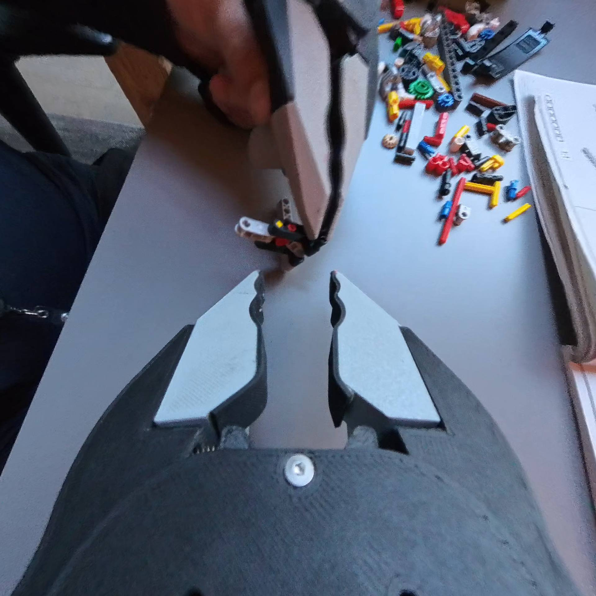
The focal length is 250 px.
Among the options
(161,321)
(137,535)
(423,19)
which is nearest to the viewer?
(137,535)

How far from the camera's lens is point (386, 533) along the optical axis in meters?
0.042

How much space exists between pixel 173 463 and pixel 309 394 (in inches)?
4.40

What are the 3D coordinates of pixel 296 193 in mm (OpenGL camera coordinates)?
(-1, 56, -134)

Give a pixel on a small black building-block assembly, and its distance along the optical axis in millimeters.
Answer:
(283, 237), 143 millimeters

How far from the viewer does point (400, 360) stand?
7.9cm

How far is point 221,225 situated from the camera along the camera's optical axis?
185 millimetres

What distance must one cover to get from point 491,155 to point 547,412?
203 mm

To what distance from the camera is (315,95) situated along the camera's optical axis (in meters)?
0.120

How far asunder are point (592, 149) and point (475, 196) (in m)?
0.111

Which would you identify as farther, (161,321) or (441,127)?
(441,127)

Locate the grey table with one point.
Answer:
[371,232]

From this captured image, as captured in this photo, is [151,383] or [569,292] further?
[569,292]

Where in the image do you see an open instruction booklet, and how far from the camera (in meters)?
(564,161), 0.200 meters

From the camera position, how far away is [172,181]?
7.61 inches

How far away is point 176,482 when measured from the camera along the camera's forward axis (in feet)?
0.156

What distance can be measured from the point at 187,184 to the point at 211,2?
0.100 metres

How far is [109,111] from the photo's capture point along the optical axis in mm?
1066

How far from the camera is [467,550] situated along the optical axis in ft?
0.132

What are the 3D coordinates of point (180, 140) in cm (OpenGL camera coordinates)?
(-9.6, 12.8, -20.4)
